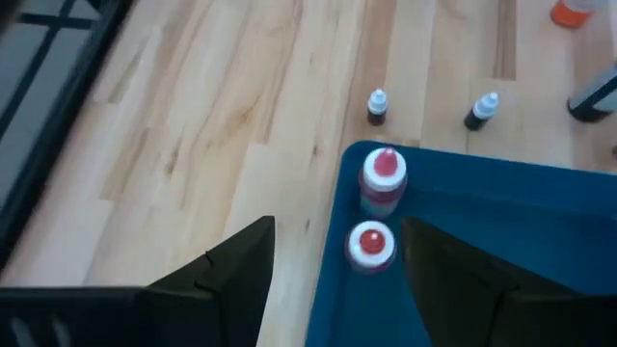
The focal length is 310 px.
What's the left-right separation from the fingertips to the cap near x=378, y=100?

That's 0.051 m right.

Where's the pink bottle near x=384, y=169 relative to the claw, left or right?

Right!

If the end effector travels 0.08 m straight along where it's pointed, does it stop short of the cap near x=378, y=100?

yes

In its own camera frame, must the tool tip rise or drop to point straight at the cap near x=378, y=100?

Up.

